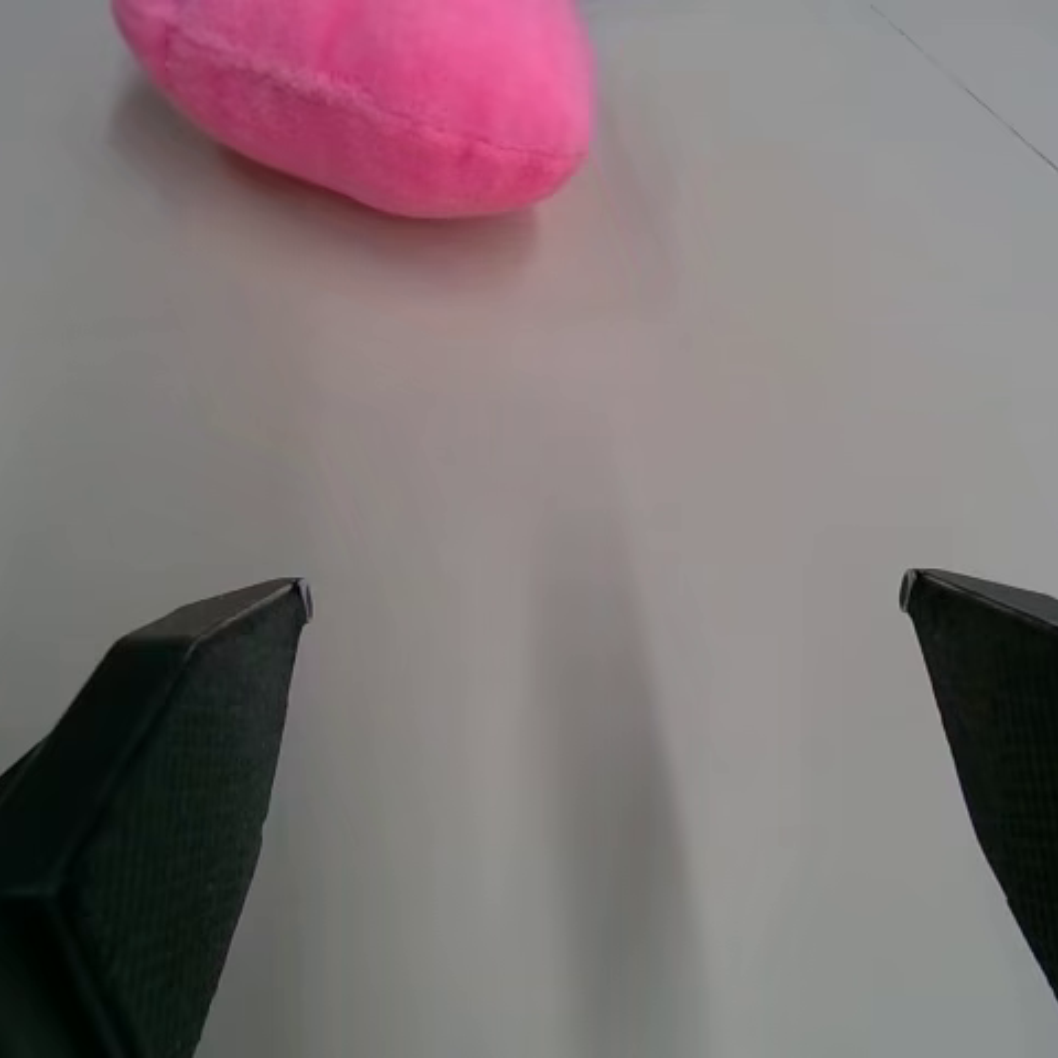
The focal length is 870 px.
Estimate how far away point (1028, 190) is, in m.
0.27
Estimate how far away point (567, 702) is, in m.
0.15
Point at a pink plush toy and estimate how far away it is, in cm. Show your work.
Pixel: (424, 109)
Edge pixels: (179, 108), (591, 108)
Size in the image = 591 - 179 = 412 px
Actual size ≈ 8.3 cm
Depth = focal length · actual size / size in the image = 870 · 8.3 / 412 = 17.5 cm
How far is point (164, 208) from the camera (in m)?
0.19
